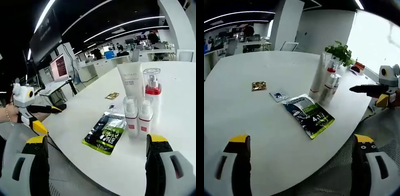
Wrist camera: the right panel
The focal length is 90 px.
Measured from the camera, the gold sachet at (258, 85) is 34 centimetres away.
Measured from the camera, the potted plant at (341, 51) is 85 centimetres away.
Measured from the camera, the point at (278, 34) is 214 centimetres away.
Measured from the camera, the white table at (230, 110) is 21 centimetres away.
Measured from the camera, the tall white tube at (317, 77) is 30 centimetres away.
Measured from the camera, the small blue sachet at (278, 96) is 32 centimetres away.
